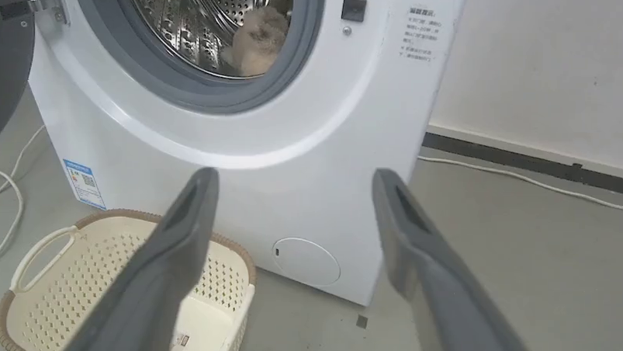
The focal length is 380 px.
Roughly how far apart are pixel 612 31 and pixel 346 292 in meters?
0.729

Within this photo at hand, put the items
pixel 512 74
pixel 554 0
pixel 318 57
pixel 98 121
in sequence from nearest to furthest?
pixel 318 57 < pixel 98 121 < pixel 554 0 < pixel 512 74

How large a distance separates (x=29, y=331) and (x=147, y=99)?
35.3 centimetres

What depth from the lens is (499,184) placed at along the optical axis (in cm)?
95.1

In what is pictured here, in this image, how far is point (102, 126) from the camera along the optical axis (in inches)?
22.87

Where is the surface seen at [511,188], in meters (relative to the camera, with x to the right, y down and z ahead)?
(0.479, 0.030, 0.945)

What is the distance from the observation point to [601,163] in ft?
3.026

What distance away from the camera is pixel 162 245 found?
0.267 feet

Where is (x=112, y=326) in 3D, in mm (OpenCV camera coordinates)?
(-34, 26, 64)

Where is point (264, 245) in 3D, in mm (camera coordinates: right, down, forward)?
(-78, 115, 625)

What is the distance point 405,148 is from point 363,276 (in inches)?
9.65

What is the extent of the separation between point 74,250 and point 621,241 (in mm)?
1052

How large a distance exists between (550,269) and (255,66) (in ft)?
2.223

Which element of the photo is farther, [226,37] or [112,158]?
[226,37]

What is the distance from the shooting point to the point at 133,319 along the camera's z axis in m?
0.066

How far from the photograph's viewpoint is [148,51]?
0.540 m

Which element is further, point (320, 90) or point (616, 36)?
point (616, 36)

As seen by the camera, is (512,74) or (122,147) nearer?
(122,147)

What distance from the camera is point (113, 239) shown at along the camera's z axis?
1.968 ft

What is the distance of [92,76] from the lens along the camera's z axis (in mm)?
547

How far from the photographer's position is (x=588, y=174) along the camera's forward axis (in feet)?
3.087

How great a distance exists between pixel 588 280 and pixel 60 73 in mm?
995

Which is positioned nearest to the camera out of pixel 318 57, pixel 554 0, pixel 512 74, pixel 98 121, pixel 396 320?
pixel 318 57
